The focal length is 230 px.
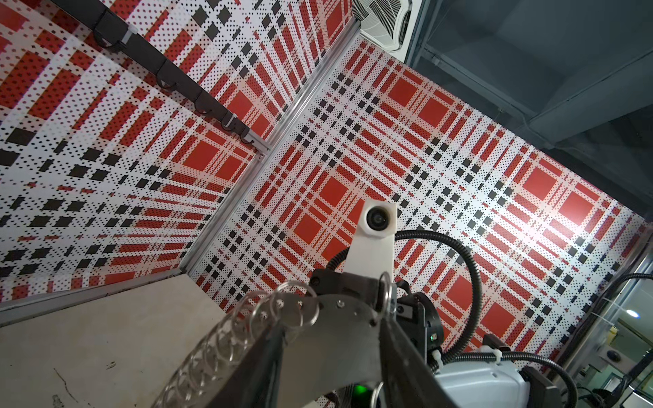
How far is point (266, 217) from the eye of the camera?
76.6cm

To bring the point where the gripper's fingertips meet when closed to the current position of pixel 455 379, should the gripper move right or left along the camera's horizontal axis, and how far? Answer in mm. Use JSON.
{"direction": "right", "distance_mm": 153}

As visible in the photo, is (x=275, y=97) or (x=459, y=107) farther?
(x=459, y=107)

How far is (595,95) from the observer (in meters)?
1.888

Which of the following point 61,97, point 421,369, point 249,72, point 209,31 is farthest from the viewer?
point 249,72

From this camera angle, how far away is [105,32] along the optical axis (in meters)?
0.264

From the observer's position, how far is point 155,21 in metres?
0.330

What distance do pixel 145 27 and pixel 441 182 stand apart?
28.81 inches

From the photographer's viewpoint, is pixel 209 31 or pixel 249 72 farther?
pixel 249 72

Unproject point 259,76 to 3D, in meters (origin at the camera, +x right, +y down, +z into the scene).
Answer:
(-0.175, -0.285, 0.556)

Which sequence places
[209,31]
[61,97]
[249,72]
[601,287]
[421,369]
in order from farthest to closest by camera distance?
[601,287] > [249,72] > [209,31] > [61,97] > [421,369]

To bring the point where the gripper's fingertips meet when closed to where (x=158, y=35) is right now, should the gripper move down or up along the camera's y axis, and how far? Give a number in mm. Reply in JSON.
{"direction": "up", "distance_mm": 283}

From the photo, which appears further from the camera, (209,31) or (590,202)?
(590,202)

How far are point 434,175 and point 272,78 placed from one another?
1.750 feet

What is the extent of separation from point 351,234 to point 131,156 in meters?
0.559

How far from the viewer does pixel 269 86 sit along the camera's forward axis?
0.608m

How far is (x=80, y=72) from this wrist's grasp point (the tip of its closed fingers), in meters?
0.444

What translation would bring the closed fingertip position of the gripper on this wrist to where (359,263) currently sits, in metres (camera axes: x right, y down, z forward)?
(0.026, 0.002, 0.116)

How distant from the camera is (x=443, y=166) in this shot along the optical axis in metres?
0.706

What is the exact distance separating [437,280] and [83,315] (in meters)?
0.828

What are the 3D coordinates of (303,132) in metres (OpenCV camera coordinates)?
(-0.093, -0.218, 0.772)

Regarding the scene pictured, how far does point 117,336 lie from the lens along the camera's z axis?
444 millimetres

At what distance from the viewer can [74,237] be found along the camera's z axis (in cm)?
44.2

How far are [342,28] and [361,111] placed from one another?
25.0 cm

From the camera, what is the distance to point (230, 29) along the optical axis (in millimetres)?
425

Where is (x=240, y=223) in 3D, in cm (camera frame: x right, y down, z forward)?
(-30.6, 6.8, 77.6)

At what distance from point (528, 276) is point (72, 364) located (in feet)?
3.356
